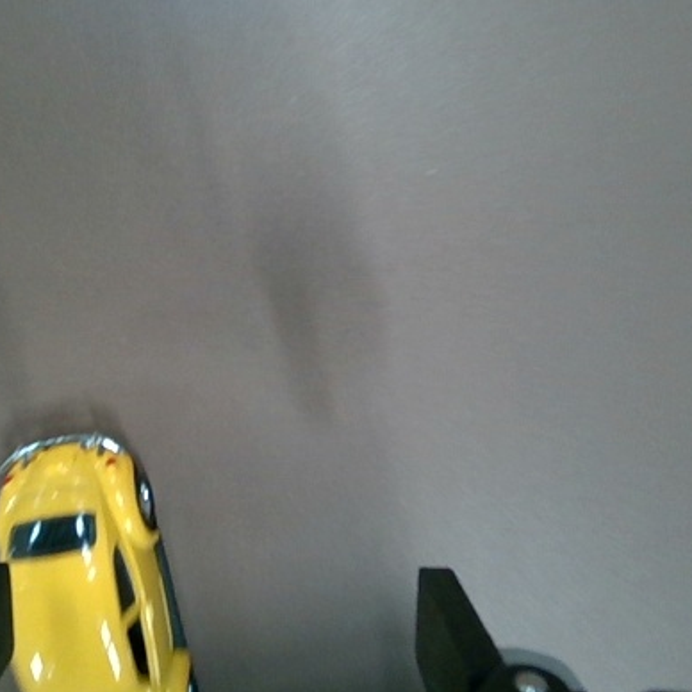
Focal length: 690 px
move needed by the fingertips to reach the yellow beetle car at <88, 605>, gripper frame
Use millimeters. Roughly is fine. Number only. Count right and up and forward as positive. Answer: [-38, -19, 25]
